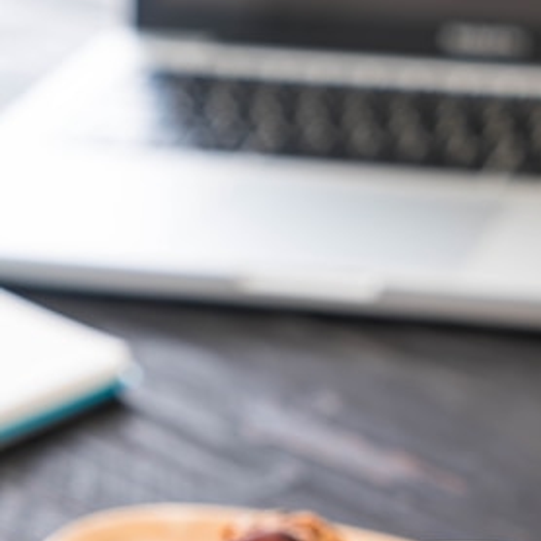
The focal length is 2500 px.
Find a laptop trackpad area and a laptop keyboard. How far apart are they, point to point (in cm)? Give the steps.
Laptop trackpad area: pixel (351, 226), depth ~ 92.6 cm
Laptop keyboard: pixel (464, 131), depth ~ 100.7 cm
Offset in the image plane ~ 6.5 cm
Depth offset = 100.7 - 92.6 = 8.1 cm
Straight-line distance = sqrt(offset in the image plane**2 + depth offset**2) = sqrt(6.5**2 + 8.1**2) = 10.4 cm
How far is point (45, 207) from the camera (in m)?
0.934
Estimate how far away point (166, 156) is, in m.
0.984
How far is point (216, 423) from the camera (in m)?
0.841
